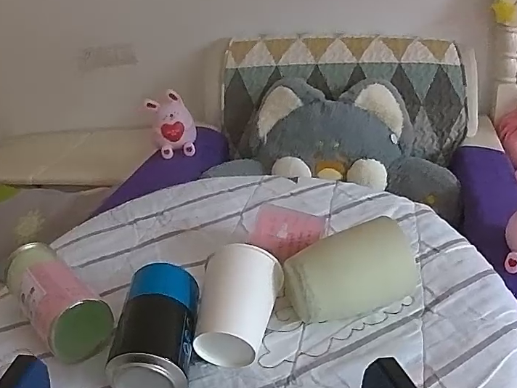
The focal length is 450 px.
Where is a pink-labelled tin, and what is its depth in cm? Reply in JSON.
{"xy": [60, 301], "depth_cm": 37.8}
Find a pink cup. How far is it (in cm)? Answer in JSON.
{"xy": [288, 235], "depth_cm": 43.2}
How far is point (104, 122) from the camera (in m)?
1.706
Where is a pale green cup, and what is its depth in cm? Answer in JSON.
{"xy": [348, 280], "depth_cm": 36.2}
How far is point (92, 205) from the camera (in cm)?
123.3
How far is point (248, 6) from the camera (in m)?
1.238
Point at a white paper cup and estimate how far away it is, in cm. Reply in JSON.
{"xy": [239, 305], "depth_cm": 35.9}
